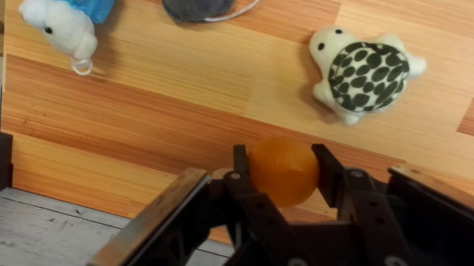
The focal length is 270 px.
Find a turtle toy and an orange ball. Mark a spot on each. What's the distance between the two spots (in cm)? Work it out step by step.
Turtle toy: pixel (369, 75), depth ≈ 16.5 cm
Orange ball: pixel (284, 171), depth ≈ 14.4 cm
Difference in the image plane ≈ 7.8 cm
Depth difference = 16.5 − 14.4 = 2.1 cm
Total distance = √(difference in the image plane² + depth difference²) = √(7.8² + 2.1²) = 8.1 cm
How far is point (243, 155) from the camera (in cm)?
15.0
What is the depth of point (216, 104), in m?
0.208
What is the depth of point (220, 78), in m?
0.203
